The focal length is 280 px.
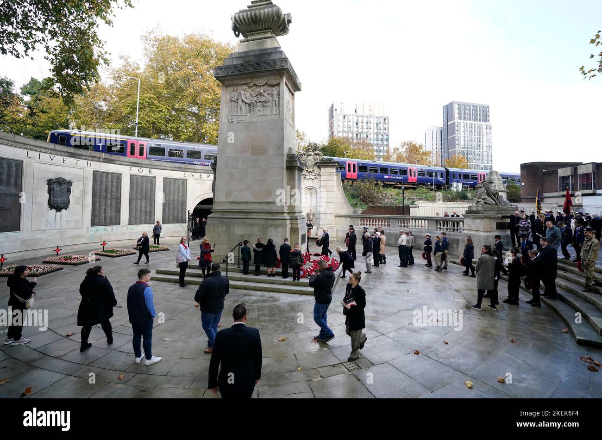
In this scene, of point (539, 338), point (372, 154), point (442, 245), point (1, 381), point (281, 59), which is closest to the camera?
point (1, 381)

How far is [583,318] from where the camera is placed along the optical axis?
6496 millimetres

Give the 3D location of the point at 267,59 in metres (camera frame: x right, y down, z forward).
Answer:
(-1.29, -6.26, 10.97)

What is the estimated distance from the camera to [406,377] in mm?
4438

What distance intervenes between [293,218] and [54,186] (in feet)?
46.1

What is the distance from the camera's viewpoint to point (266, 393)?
13.1ft

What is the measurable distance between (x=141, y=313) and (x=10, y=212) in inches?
561

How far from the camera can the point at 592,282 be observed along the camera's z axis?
758cm

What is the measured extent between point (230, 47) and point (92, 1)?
994 inches

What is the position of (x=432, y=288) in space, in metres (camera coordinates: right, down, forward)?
(4.52, 2.37, 9.63)

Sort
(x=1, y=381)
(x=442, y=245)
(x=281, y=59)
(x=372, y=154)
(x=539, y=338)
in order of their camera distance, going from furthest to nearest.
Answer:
1. (x=372, y=154)
2. (x=442, y=245)
3. (x=281, y=59)
4. (x=539, y=338)
5. (x=1, y=381)

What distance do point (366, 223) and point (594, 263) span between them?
50.9 feet

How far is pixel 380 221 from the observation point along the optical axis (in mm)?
22156

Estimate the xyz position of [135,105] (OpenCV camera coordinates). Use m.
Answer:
(-16.60, -11.55, 28.23)

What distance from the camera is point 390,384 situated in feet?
13.9

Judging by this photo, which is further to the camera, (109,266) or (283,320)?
(109,266)

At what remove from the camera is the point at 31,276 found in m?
10.8

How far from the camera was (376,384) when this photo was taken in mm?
4227

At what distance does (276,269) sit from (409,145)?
209 feet

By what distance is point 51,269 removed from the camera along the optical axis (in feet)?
38.7

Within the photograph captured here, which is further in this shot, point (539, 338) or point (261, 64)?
point (261, 64)

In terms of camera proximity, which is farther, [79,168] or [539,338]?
[79,168]

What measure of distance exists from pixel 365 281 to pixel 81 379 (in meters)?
8.58
